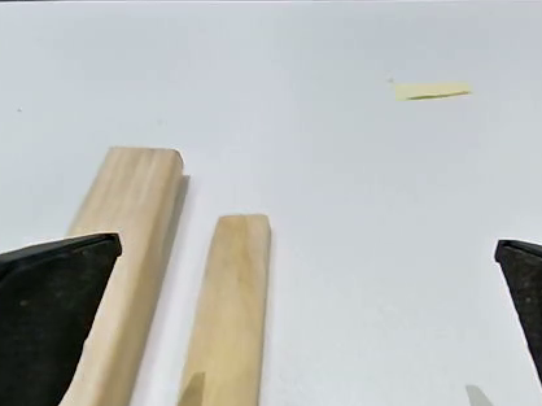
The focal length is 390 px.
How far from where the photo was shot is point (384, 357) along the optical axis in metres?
0.14

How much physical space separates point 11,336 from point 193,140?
0.591 feet

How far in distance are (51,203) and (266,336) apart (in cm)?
13.7

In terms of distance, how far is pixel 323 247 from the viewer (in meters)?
0.17

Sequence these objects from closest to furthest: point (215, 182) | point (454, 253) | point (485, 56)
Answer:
point (454, 253) < point (215, 182) < point (485, 56)

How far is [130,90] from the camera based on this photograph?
0.945 ft

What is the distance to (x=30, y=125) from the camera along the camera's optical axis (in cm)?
26.8

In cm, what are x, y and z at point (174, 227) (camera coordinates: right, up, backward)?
(-4.5, -1.2, -19.1)

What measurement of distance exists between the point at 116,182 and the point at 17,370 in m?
0.13

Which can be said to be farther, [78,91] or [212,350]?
[78,91]

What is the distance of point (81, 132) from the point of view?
255 mm

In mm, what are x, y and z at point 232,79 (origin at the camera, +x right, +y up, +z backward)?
(-26, 87, -287)

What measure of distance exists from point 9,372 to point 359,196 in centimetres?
15.6

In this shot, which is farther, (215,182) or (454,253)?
(215,182)

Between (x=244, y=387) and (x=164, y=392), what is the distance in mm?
31

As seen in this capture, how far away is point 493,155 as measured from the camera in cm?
20.6

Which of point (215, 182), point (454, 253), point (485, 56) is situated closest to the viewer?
point (454, 253)

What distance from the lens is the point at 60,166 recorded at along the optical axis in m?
0.23

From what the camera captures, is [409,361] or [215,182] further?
[215,182]

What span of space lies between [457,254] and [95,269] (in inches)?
5.48

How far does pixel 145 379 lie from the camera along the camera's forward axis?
0.14 m

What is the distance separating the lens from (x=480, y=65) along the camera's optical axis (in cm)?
27.2

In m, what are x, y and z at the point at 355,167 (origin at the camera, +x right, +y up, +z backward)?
(0.046, 0.019, -0.209)
